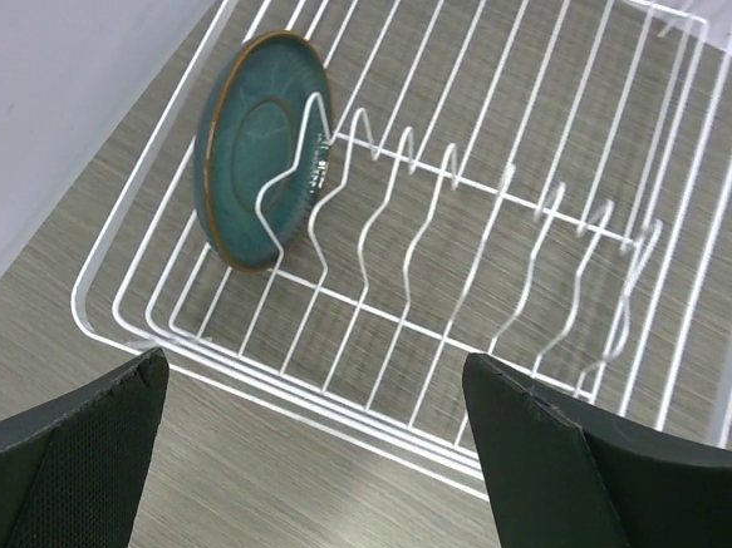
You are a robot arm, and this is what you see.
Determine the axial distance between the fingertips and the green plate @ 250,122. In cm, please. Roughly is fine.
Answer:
17 centimetres.
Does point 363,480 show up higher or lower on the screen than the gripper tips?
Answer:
Lower.
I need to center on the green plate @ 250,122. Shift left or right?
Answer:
Left.
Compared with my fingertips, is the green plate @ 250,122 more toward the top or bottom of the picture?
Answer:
Top.
